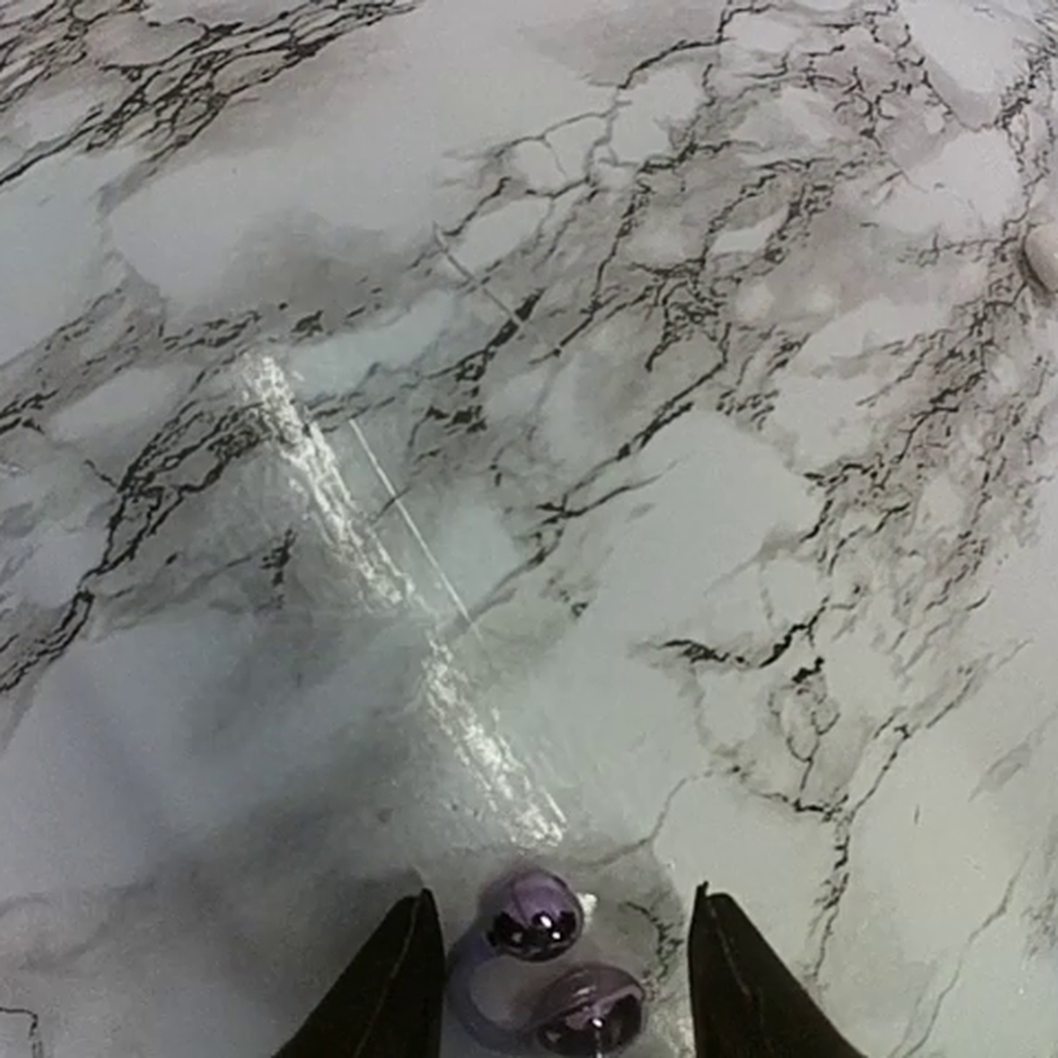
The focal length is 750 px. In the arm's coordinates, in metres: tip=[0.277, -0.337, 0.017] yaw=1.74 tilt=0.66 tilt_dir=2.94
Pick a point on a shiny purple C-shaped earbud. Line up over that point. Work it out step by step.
Shiny purple C-shaped earbud: at (585, 1015)
Where the gripper would land: (563, 928)
Error right in the picture ~ 0.001 m
Error up in the picture ~ -0.011 m
Picture right, in the arm's axes = (cos(yaw), sin(yaw)) = (cos(1.74), sin(1.74)) = (-0.168, 0.986)
Picture up, in the arm's axes = (-sin(yaw), cos(yaw)) = (-0.986, -0.168)
Move = error right * picture right + error up * picture up = 0.001 * (-0.168, 0.986) + (-0.011) * (-0.986, -0.168) = (0.011, 0.003) m
New position = tip + move = (0.277, -0.337) + (0.011, 0.003) = (0.288, -0.334) m
Length of the move = sqrt(0.011**2 + 0.003**2) = 0.011 m
Lined up before the move (within 0.02 m)? 0.011 < 0.02, so yes
